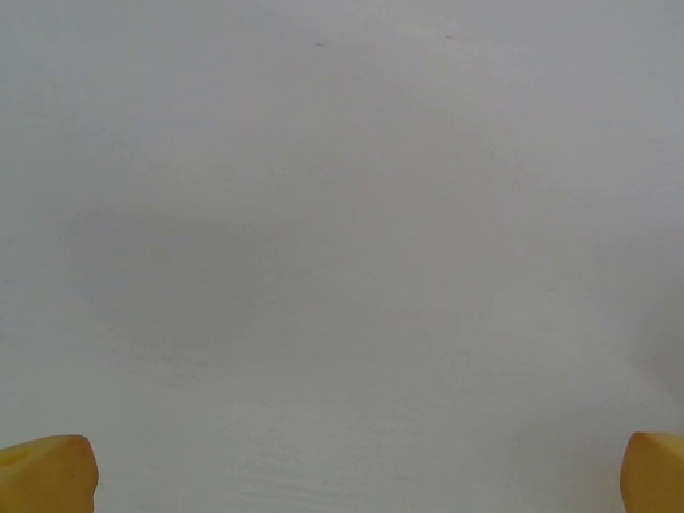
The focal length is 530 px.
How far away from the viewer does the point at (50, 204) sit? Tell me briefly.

The camera is separated from the point at (50, 204) by 0.205 m.

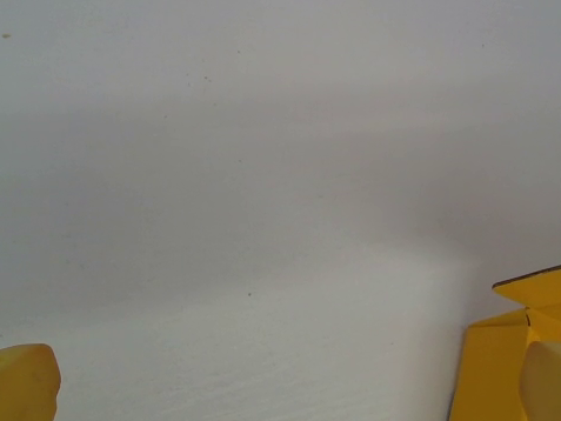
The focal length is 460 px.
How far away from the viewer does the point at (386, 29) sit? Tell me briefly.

The camera is separated from the point at (386, 29) by 0.299 m.

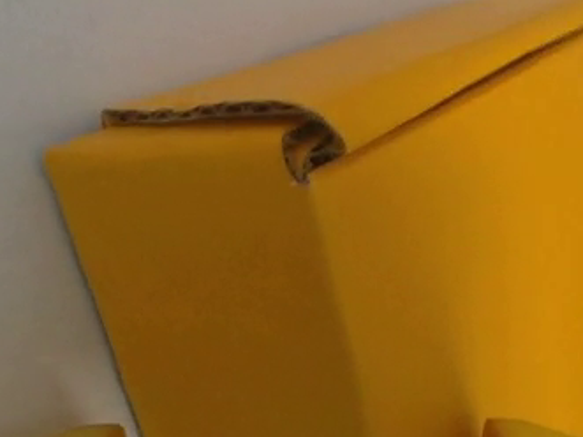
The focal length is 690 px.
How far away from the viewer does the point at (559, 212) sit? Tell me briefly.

The camera is separated from the point at (559, 212) by 0.109 m.

